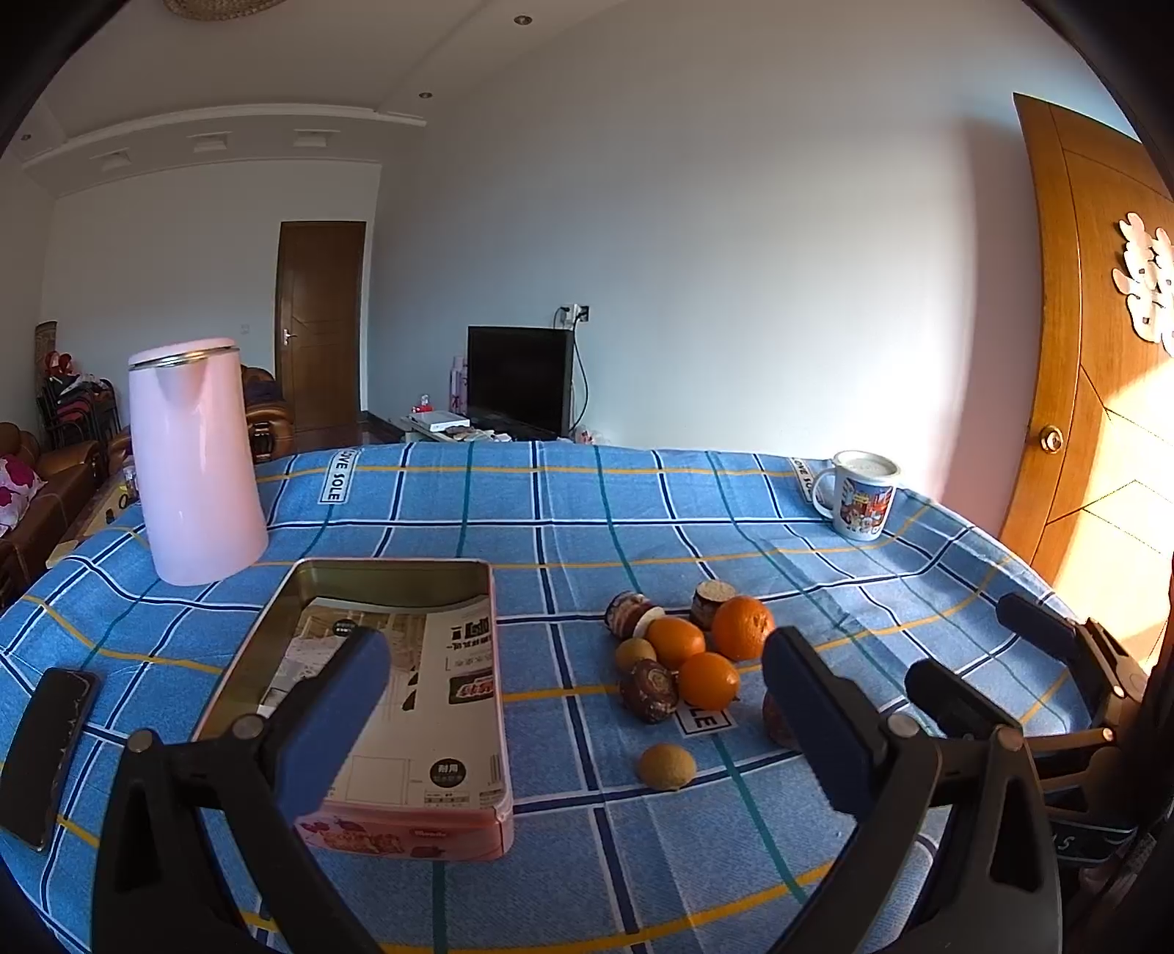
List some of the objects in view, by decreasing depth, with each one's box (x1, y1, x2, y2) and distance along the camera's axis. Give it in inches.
1. brown wooden door: [275, 222, 365, 432]; 131.8 in
2. brown leather sofa: [108, 366, 294, 473]; 104.5 in
3. black television: [467, 326, 574, 439]; 75.8 in
4. white printed mug: [812, 451, 900, 542]; 18.9 in
5. dark brown round snack: [690, 580, 737, 632]; 12.9 in
6. dark brown round snack: [605, 591, 664, 640]; 11.9 in
7. orange fruit: [711, 595, 775, 661]; 11.2 in
8. orange fruit: [644, 616, 706, 671]; 11.0 in
9. orange fruit: [678, 652, 740, 711]; 9.6 in
10. dark brown round snack: [619, 659, 679, 724]; 9.2 in
11. newspaper: [258, 597, 505, 809]; 8.4 in
12. dark brown round snack: [762, 692, 801, 751]; 8.3 in
13. pink rectangular tin box: [193, 558, 513, 861]; 7.4 in

